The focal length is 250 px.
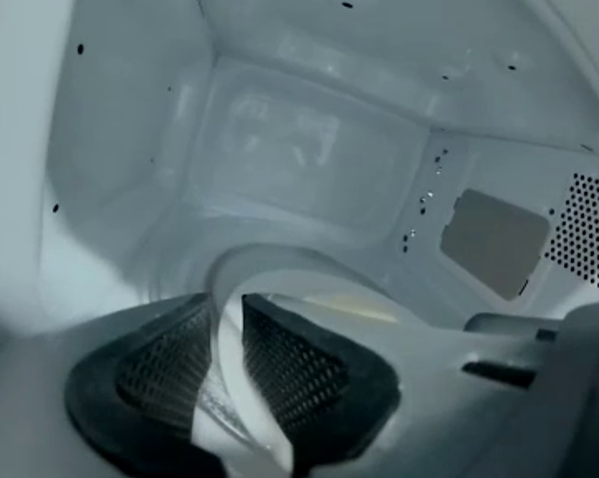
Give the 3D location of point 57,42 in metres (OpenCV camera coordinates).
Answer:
(-0.047, -0.038, 0.024)

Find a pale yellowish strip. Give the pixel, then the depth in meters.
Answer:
(353, 305), 0.176 meters

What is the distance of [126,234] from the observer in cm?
13.7

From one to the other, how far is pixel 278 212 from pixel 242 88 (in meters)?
0.152

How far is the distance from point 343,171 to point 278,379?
25.0 cm

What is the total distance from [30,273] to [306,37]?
225 millimetres

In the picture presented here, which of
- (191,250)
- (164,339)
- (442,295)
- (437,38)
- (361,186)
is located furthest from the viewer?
(361,186)

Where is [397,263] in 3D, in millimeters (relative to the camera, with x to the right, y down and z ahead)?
(122, 33, 323)

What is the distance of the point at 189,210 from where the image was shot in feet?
0.793

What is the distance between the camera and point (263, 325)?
0.099 metres

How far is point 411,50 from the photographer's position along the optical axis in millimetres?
155

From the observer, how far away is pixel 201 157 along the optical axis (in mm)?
250

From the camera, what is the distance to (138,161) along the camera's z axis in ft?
0.470

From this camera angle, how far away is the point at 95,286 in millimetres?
99

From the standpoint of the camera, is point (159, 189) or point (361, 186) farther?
point (361, 186)

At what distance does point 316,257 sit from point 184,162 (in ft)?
0.561

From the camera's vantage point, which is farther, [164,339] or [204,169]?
[204,169]

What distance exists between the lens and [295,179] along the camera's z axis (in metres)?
0.292
